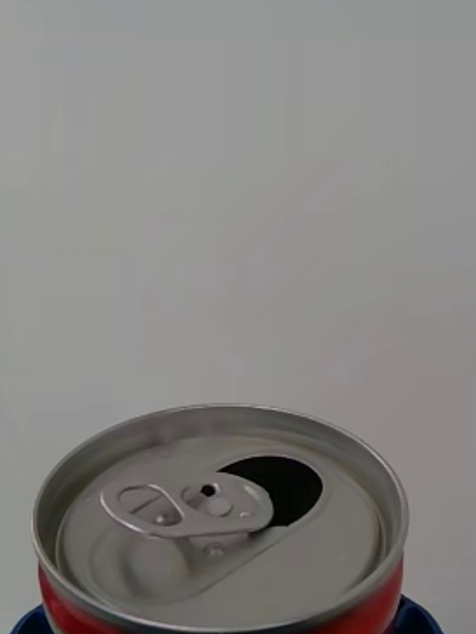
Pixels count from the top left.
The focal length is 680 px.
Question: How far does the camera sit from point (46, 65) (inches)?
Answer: Maybe 14.0 inches.

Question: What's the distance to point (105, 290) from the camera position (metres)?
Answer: That's 0.355 metres.

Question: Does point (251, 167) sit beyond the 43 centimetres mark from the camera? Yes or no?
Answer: no

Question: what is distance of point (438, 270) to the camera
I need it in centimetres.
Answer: Looks like 21.6 centimetres.

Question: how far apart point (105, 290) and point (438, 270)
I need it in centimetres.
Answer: Estimated: 19.2 centimetres.

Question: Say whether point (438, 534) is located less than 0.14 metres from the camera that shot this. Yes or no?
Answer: no

